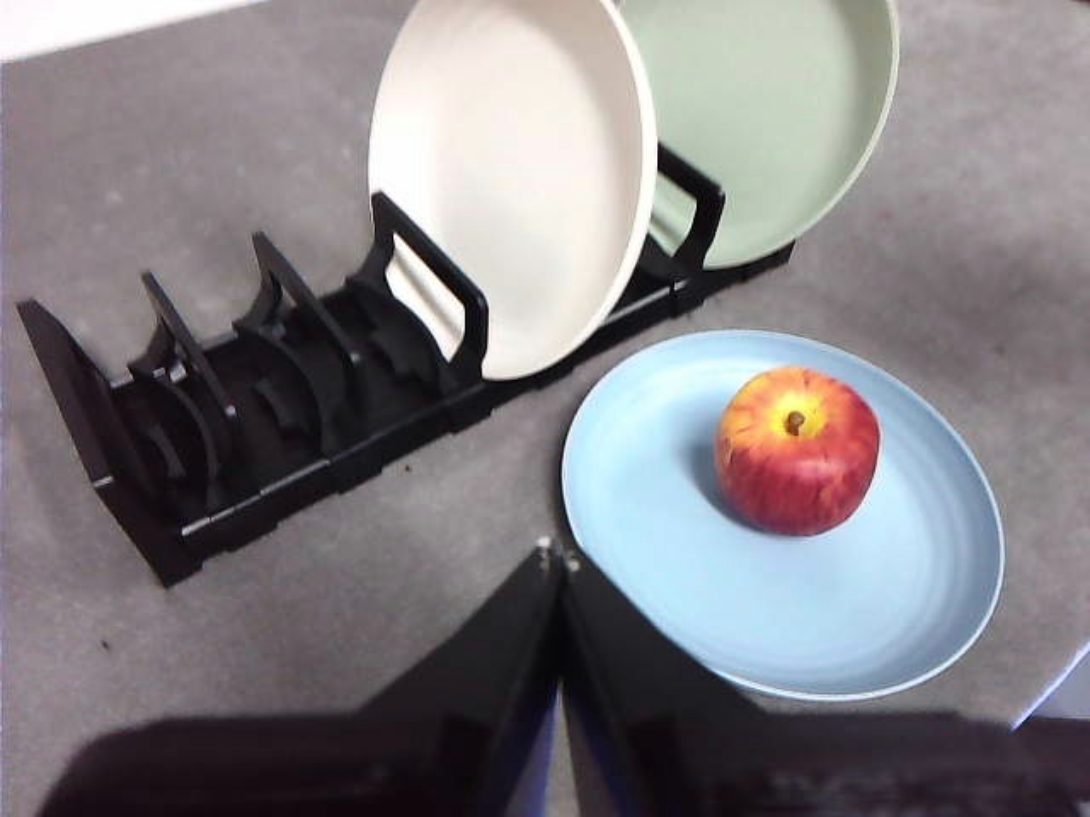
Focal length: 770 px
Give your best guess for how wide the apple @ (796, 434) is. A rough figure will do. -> 7 centimetres
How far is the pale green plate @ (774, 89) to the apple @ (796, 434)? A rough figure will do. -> 22 centimetres
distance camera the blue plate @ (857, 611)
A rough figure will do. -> 34 centimetres
